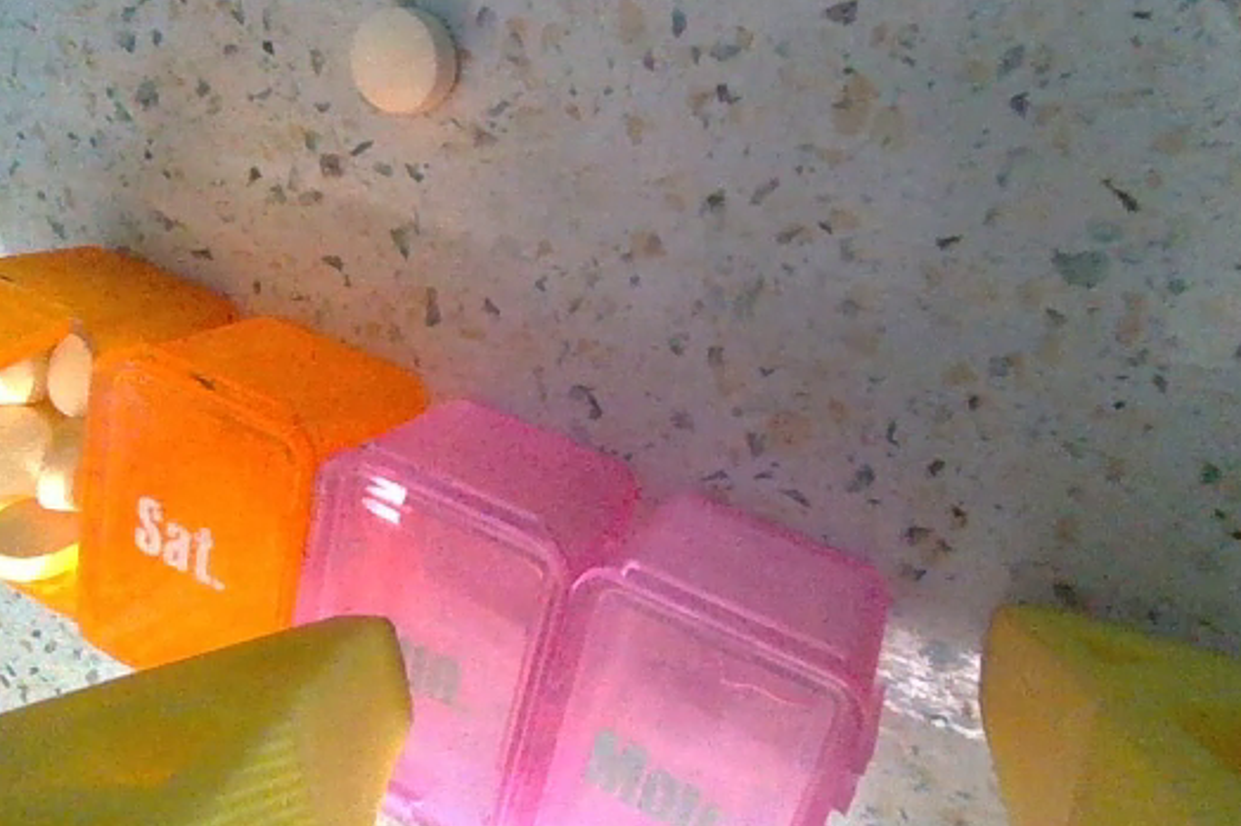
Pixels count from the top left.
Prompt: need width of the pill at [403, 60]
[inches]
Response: about 0.5 inches

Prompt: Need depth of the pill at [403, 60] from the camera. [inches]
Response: about 3.9 inches

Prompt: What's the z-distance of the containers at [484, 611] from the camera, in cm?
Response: about 8.8 centimetres

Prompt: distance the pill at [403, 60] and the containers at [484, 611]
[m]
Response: about 0.057 metres

